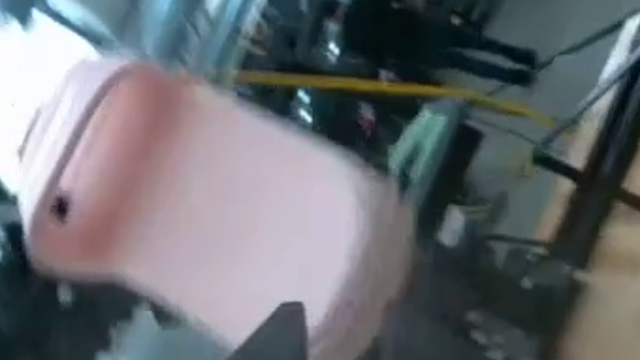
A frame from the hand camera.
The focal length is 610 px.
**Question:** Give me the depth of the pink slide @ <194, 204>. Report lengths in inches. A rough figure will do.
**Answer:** 11 in

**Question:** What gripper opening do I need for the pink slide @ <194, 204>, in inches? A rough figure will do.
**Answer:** 4 in

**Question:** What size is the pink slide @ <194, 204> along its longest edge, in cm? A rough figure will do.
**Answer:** 19 cm

